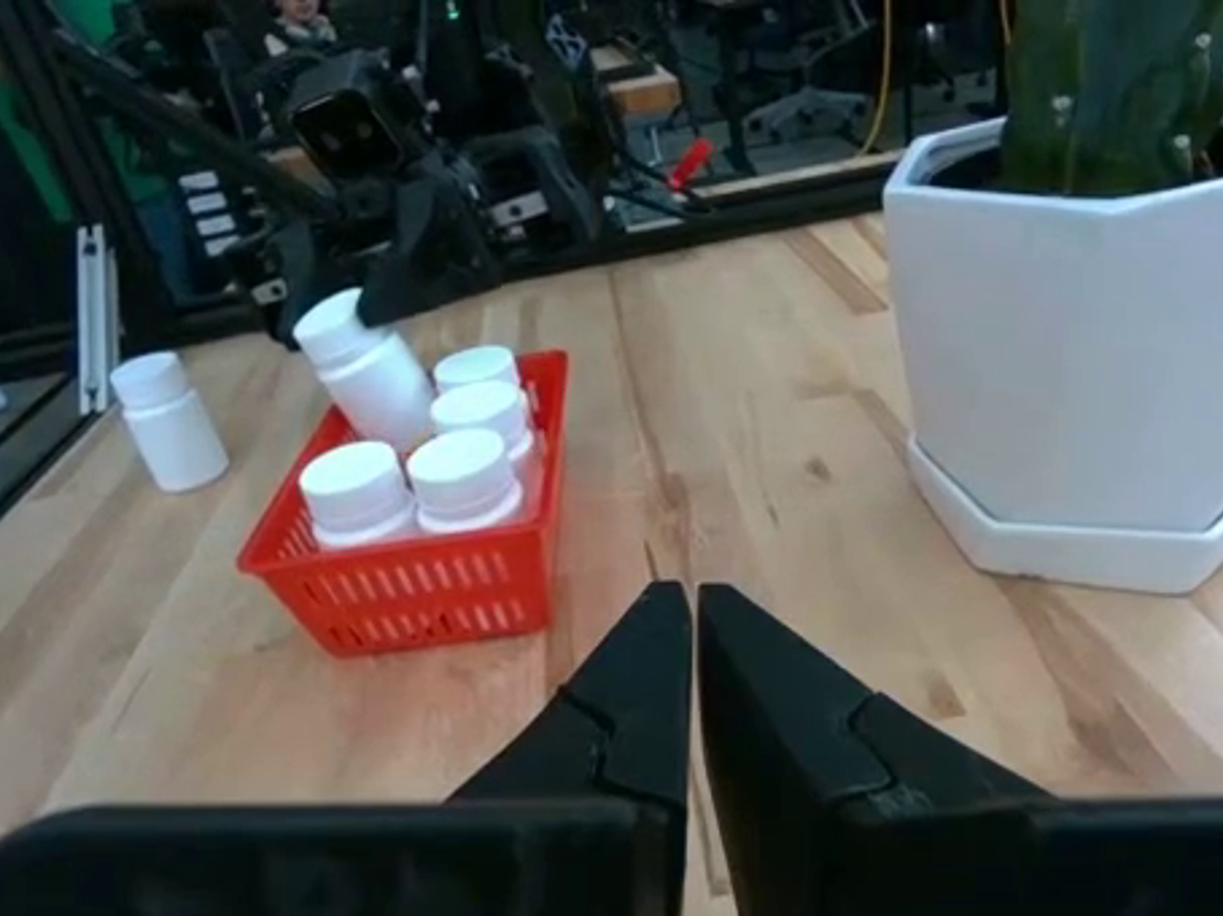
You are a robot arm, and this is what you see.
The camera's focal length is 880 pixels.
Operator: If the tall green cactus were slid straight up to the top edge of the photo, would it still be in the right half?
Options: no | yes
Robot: yes
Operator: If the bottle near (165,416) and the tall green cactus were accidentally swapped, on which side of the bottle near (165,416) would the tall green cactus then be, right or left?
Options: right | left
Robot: left
